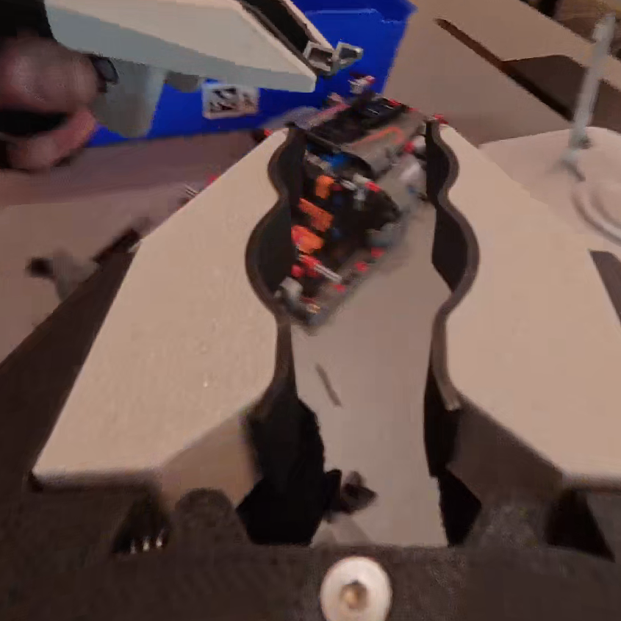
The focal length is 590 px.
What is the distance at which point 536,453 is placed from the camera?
0.067 metres

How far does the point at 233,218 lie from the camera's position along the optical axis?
0.100 metres

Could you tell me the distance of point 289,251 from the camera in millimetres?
111

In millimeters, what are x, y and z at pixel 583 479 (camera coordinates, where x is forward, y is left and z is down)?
(65, -29, 17)

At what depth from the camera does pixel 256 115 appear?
0.450 meters

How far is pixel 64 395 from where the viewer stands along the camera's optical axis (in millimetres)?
77

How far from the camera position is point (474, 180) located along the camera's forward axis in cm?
10.5

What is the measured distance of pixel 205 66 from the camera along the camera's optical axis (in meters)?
0.140

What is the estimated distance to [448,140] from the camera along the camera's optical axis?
11.6cm

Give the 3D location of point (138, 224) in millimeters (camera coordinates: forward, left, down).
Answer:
(378, 106, -60)

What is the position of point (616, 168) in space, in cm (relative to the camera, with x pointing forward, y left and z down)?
(46.4, -25.9, -12.3)

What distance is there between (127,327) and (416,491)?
0.229 metres

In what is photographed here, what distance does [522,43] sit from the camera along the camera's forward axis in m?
0.636
